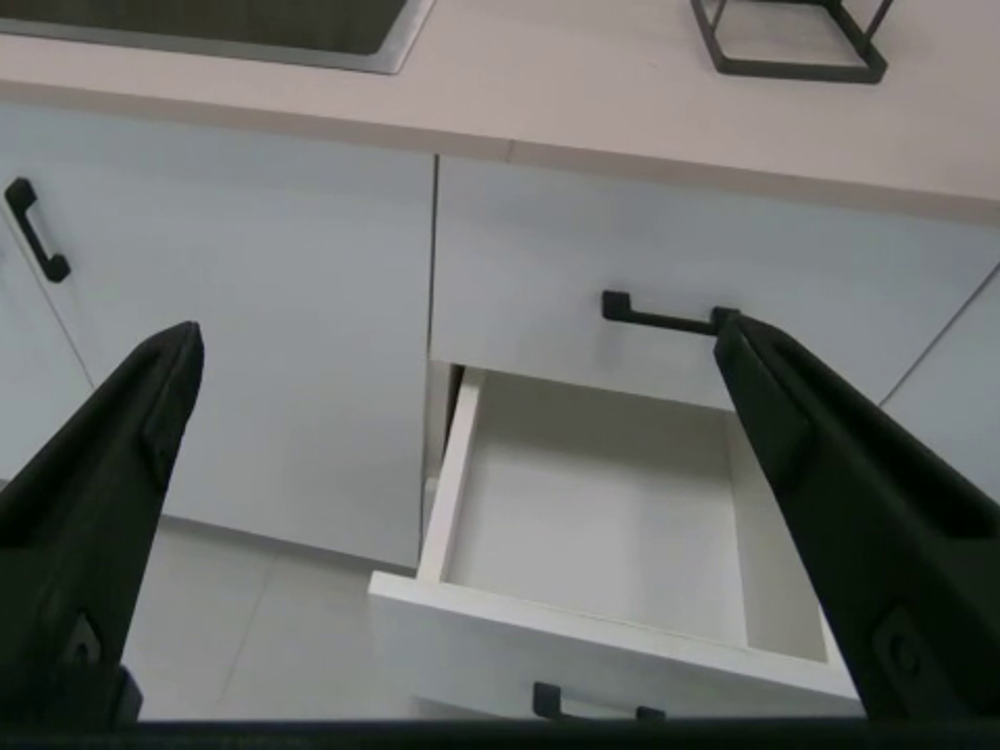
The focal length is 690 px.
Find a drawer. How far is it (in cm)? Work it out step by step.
Pixel: (857, 278)
Opposite edges: (437, 263), (941, 329)
Apparent span = √((941 - 437)² + (329 - 263)²) = 508 px
True span ≈ 37.0 cm
Depth = focal length × true span / apparent span = 690 × 37.0 / 508 = 50.3 cm
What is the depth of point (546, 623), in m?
0.471
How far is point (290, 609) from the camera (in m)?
1.008
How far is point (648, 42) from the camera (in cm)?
54.8
